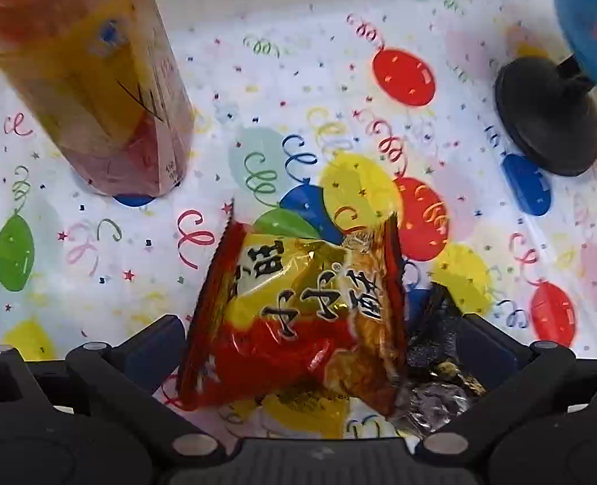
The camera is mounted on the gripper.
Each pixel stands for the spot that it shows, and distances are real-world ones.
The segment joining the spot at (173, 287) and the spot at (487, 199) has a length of 19.3 centimeters.
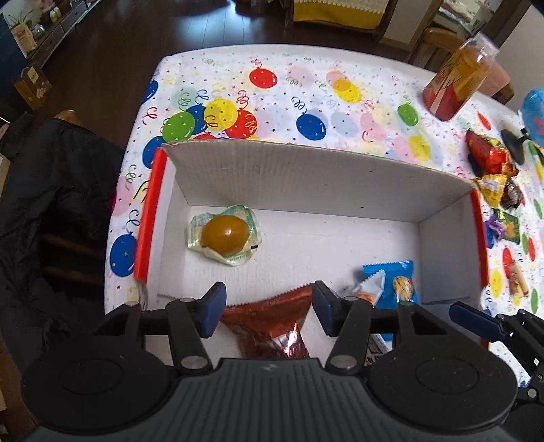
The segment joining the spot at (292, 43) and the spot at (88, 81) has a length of 148.6 centimeters.
